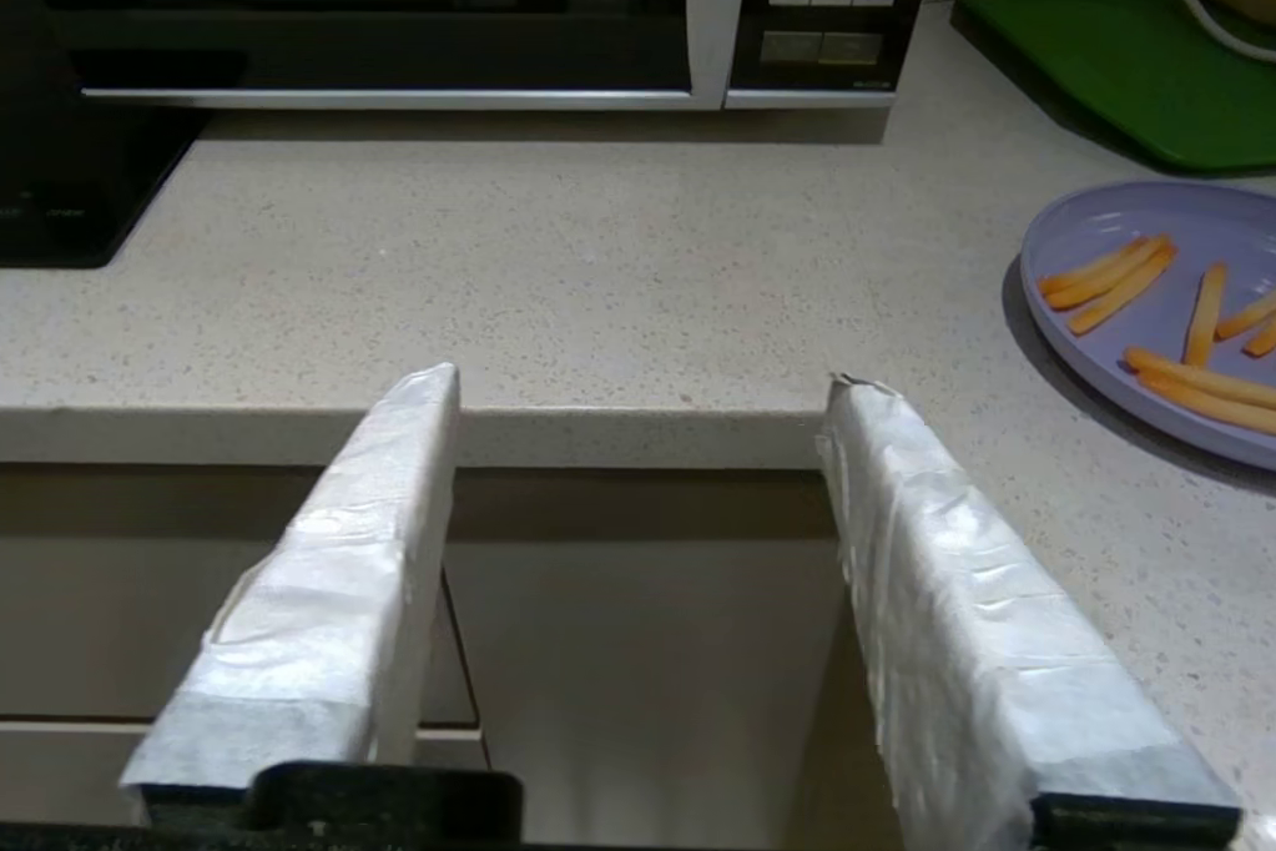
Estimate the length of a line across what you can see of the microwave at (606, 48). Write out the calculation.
Real span ≈ 47.7 cm
Edges: (64, 48), (907, 48)
Apparent span = 907 − 64 = 843 px
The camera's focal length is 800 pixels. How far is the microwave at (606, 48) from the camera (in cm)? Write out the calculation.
Distance = focal length × real span ÷ apparent span = 800 × 47.7 ÷ 843 = 45.3 cm
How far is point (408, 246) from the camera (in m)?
0.41
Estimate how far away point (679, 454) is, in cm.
35.0
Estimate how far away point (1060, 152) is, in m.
0.44
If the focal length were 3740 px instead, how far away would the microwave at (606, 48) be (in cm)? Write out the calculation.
Distance = focal length × real span ÷ apparent span = 3740 × 47.7 ÷ 843 = 211.6 cm
